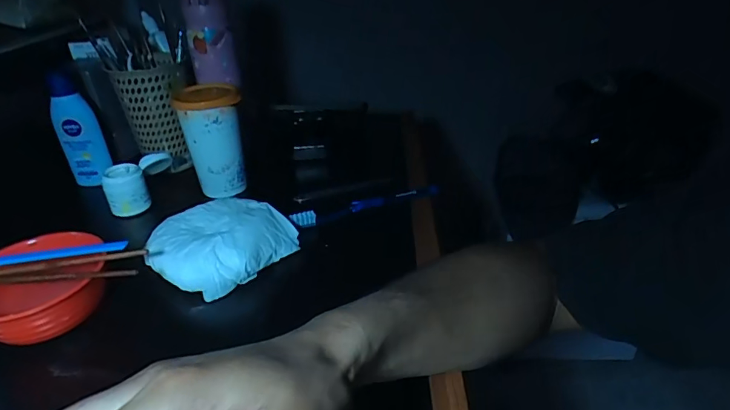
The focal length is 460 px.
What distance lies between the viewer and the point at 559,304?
0.37 m

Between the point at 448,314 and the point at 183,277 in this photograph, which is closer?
the point at 448,314

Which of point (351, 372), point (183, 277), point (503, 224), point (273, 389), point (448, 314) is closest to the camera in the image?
point (273, 389)

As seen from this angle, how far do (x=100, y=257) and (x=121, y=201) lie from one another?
167mm

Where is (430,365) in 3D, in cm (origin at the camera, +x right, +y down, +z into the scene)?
(4.1, 10.1, 29.1)

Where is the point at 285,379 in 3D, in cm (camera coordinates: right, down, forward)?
(-3.3, 7.3, 19.4)

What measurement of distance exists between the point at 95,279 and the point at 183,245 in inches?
3.07

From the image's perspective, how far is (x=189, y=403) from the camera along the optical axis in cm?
17.7

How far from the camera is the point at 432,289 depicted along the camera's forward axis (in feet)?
0.95

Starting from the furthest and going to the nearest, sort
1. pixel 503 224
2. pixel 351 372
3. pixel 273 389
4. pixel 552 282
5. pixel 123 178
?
pixel 503 224 > pixel 123 178 > pixel 552 282 > pixel 351 372 > pixel 273 389

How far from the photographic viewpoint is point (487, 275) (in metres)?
0.32

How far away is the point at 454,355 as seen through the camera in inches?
11.72

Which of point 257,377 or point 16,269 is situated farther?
point 16,269

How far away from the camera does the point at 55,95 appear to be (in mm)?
557

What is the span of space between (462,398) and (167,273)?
0.899 ft

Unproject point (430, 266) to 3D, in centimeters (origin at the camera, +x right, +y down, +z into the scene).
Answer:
(4.7, 4.4, 33.1)

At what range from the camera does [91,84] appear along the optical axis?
60.5 cm

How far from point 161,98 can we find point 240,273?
0.964ft

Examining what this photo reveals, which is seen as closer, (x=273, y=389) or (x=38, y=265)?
(x=273, y=389)

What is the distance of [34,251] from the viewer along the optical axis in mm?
394

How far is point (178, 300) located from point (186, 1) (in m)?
0.37

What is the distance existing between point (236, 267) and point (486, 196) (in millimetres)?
749

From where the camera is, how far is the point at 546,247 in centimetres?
38.1
